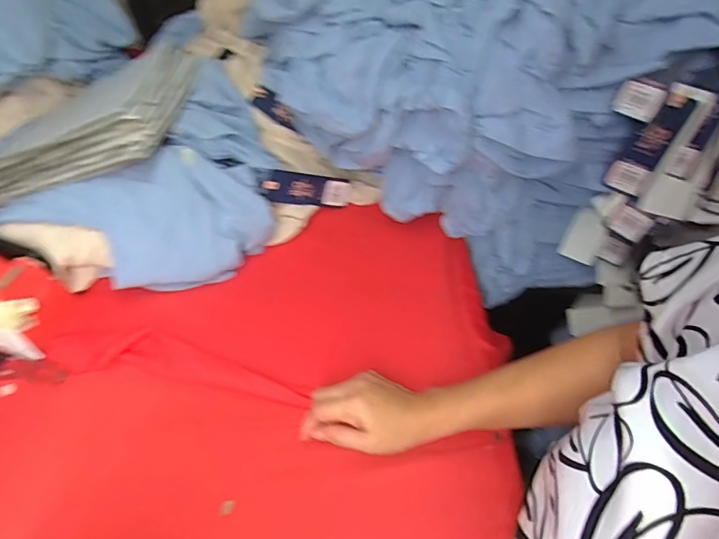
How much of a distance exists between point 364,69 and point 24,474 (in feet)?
1.72

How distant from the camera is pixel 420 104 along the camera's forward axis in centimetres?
48.4

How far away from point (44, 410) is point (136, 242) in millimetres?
194

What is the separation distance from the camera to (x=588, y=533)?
25.8cm

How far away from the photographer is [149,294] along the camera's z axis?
548 mm

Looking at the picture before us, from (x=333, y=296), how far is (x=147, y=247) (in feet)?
0.72

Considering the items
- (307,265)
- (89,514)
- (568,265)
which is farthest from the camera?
(568,265)

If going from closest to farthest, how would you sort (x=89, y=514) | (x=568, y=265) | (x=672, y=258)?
(x=672, y=258)
(x=89, y=514)
(x=568, y=265)

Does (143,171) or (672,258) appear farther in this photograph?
(143,171)

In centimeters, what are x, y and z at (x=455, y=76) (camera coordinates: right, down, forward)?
(10.0, -20.1, 47.6)

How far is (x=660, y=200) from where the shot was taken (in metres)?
0.51

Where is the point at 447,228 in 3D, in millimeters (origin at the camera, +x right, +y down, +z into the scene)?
(121, -57, 633)

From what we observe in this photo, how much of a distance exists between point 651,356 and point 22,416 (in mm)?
573

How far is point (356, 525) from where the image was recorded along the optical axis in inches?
16.88

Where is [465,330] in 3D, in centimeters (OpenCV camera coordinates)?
(12.5, 7.2, 53.8)

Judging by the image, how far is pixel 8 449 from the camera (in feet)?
1.44

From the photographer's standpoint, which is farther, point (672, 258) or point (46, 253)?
point (46, 253)

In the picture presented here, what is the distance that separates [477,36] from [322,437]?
0.42m

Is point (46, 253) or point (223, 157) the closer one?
point (46, 253)

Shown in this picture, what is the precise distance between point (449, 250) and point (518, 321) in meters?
0.35

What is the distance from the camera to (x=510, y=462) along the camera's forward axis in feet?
1.47

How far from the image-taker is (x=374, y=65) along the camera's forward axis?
49.8 cm

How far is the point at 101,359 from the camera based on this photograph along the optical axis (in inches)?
19.65
